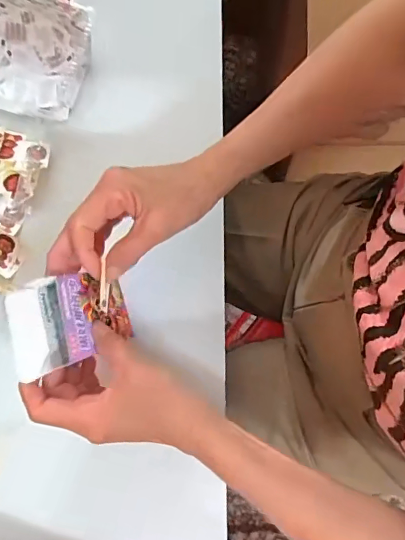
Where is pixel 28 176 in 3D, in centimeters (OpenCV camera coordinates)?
(-17.4, -9.3, 45.9)

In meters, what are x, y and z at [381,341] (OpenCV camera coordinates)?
(0.130, 0.052, 0.326)

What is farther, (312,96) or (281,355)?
(281,355)

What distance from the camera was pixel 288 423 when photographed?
50.8 centimetres

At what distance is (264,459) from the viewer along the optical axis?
12.83 inches

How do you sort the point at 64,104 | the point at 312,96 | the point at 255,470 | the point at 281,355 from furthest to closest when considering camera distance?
the point at 281,355, the point at 64,104, the point at 312,96, the point at 255,470

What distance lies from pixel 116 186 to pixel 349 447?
1.220 feet

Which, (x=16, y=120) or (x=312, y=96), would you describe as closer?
(x=312, y=96)

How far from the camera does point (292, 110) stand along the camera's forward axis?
1.158ft

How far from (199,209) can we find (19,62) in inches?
11.29

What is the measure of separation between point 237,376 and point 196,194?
274 millimetres

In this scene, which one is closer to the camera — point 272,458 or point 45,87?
point 272,458

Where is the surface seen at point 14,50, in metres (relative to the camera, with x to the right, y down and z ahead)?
(-0.195, -0.228, 0.481)

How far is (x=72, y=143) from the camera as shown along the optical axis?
1.576 ft

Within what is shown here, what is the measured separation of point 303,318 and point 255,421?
13.8cm

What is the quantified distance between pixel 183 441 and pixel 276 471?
0.070 metres

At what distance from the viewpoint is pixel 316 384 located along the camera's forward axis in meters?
0.472

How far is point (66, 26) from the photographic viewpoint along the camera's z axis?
18.48 inches

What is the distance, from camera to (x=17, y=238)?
449mm

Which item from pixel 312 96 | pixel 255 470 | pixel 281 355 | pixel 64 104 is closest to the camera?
pixel 255 470

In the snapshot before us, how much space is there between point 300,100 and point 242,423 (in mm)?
347

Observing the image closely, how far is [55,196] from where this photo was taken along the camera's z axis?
1.534ft

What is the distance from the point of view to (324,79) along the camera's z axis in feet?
1.130
